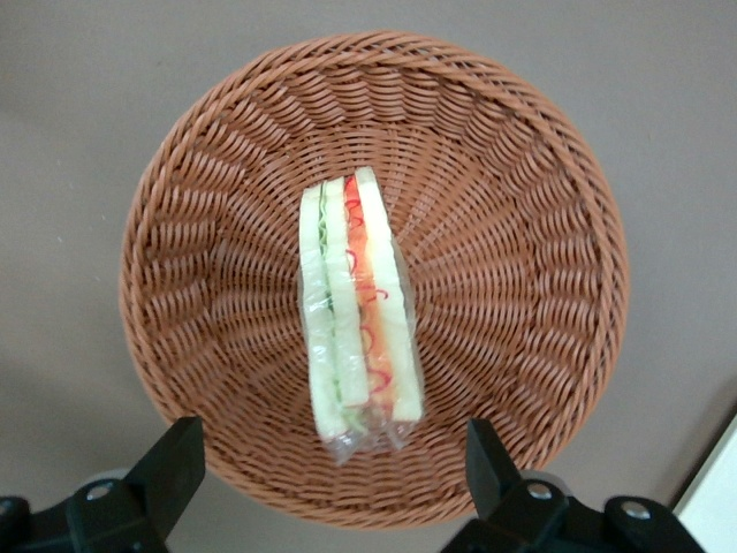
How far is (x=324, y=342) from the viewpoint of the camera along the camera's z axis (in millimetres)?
208

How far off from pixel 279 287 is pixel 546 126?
0.186 metres

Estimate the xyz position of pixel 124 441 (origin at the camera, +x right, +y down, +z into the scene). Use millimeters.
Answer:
(-187, 121, 336)

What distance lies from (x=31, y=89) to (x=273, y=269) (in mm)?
198

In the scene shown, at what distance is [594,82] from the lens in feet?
0.931

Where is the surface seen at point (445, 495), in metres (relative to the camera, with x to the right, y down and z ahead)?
(0.047, 0.136, 0.284)

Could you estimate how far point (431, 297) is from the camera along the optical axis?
0.297m

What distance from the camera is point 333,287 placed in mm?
220

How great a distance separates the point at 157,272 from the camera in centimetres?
26.7

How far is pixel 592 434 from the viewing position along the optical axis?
327 mm

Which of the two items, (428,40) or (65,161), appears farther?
(65,161)

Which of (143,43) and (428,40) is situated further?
(143,43)

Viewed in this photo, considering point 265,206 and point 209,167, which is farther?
point 265,206

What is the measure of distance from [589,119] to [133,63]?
298 millimetres

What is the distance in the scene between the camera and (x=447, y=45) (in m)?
0.229

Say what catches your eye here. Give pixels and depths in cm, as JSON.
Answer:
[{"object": "sandwich", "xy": [352, 309], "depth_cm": 21.3}]

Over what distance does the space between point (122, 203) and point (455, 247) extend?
0.746 ft

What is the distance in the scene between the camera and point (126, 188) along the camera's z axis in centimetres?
30.2
